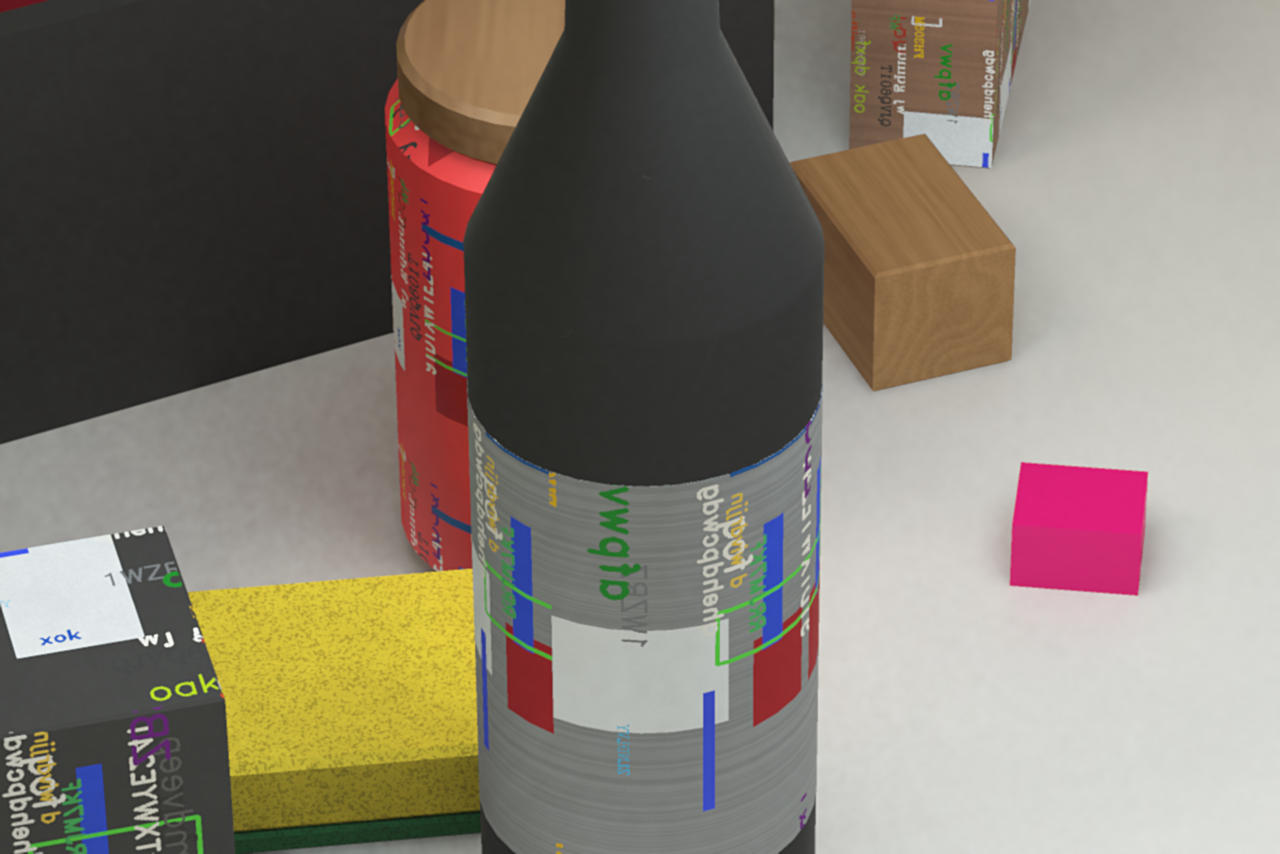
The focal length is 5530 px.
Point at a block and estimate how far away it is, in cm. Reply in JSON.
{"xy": [1078, 528], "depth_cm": 136.1}
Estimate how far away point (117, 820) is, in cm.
119.0
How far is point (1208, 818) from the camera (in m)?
1.299
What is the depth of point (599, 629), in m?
1.176
